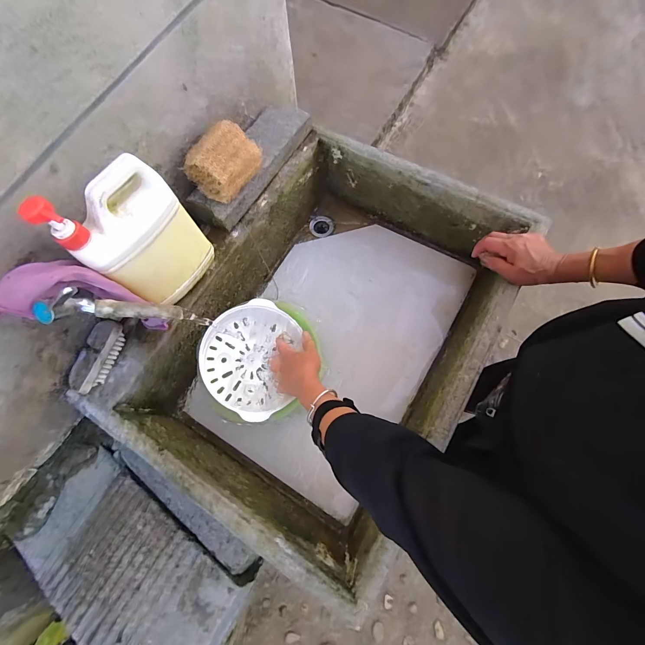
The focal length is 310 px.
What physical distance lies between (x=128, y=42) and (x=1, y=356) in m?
0.432

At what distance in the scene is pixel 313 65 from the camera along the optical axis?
161.4 centimetres

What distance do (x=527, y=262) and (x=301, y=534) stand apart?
0.553 metres

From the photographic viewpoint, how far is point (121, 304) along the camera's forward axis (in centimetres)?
40.1

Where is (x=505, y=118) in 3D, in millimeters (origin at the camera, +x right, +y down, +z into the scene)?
(969, -1079, 1648)

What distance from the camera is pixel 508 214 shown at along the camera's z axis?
576 mm

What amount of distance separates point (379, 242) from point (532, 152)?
1.441m

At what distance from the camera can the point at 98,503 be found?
57.3cm

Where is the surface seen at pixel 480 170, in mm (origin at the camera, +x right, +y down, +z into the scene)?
(857, -824, 1684)

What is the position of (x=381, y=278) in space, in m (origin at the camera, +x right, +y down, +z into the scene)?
(0.139, -0.103, 0.736)

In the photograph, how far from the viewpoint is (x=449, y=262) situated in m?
0.729

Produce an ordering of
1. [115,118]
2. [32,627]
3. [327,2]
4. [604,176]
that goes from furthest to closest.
[327,2] > [604,176] > [32,627] > [115,118]

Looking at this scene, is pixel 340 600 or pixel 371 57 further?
pixel 371 57

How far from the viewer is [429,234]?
72.5cm

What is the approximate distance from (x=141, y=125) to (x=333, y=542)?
69.9 centimetres

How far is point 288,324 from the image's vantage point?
63.3 centimetres

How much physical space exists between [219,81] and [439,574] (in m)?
0.698

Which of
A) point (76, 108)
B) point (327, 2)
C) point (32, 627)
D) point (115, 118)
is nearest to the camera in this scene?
point (76, 108)

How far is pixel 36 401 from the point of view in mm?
512

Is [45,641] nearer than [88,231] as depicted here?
No

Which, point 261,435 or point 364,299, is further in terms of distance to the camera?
point 364,299

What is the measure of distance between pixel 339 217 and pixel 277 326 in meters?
0.366

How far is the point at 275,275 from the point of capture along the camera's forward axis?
751 mm
